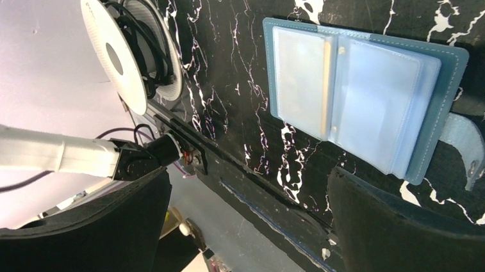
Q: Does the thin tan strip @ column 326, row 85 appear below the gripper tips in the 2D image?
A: no
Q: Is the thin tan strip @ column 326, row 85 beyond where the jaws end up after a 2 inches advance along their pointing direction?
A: yes
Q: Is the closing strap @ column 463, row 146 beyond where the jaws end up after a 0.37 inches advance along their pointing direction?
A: yes
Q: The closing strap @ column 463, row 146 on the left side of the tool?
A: no
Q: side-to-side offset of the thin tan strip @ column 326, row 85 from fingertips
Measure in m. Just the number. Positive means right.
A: +0.064
